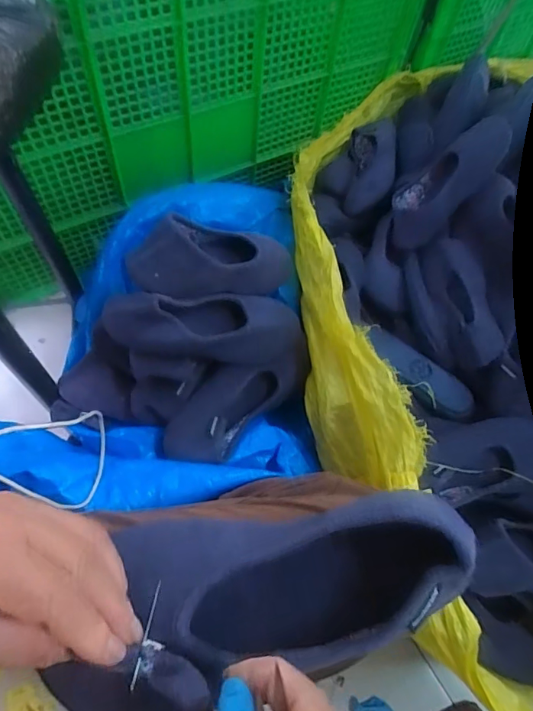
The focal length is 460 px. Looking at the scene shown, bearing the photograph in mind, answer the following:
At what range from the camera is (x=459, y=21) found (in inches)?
38.63

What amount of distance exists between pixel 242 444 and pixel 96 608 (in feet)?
1.183

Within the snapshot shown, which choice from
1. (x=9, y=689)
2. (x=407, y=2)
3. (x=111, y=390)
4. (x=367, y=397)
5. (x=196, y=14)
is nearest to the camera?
(x=9, y=689)

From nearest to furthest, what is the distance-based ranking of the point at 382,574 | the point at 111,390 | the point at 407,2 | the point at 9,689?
the point at 9,689, the point at 382,574, the point at 111,390, the point at 407,2

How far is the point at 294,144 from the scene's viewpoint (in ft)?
3.232

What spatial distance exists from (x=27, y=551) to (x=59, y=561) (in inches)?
0.61

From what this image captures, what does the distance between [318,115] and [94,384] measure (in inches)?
28.84

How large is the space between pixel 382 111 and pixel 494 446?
2.584 ft

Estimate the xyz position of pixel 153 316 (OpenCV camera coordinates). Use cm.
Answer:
(-12.3, -4.3, 49.8)

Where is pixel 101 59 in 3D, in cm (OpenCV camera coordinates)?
(-23.4, -41.9, 64.9)

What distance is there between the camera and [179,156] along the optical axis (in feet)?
2.925

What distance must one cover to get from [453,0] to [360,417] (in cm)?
92.6

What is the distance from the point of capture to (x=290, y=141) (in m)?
0.974

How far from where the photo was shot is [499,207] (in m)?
0.776

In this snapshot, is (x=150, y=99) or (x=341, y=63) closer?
(x=150, y=99)

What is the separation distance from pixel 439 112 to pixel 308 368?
2.116 ft

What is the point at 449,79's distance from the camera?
93.3 centimetres

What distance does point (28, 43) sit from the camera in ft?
1.321

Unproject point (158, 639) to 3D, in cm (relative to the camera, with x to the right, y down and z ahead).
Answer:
(-5.5, 14.5, 23.4)

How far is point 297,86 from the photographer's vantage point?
34.70 inches

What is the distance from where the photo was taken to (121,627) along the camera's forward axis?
226 millimetres

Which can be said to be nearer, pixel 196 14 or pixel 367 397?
pixel 367 397

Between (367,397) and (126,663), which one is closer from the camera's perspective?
(126,663)
